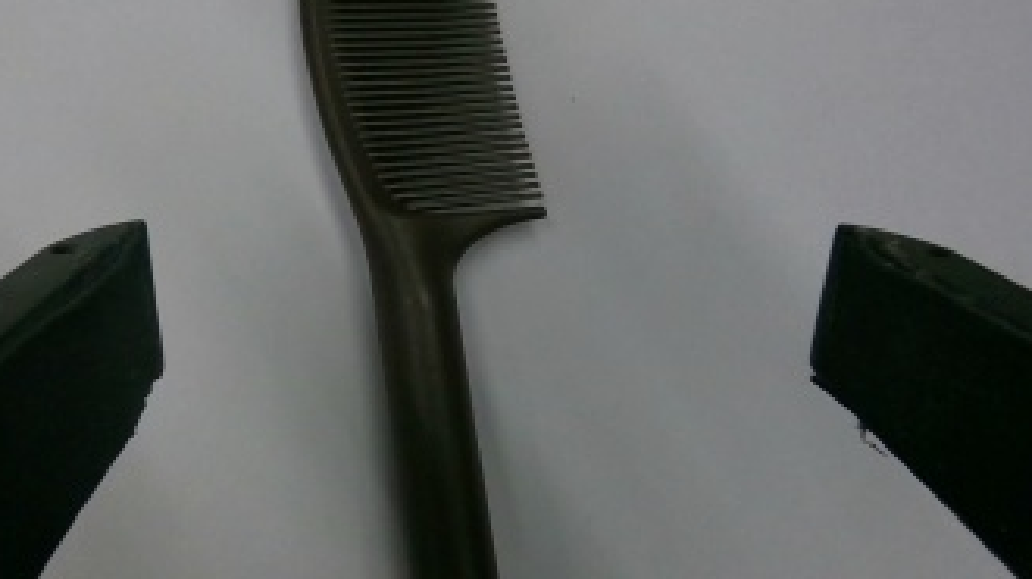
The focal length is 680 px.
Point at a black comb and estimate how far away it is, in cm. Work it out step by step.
Location: (401, 32)
Opposite edges: (362, 230), (539, 194)
Span in pixels = sqrt((539 - 362)^2 + (230 - 194)^2) = 181 px
Physical span: about 4.5 cm
Depth = focal length * physical span / span in pixels = 680 * 4.5 / 181 = 16.9 cm
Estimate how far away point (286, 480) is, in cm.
15.2
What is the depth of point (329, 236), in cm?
16.5
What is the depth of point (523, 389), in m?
0.166
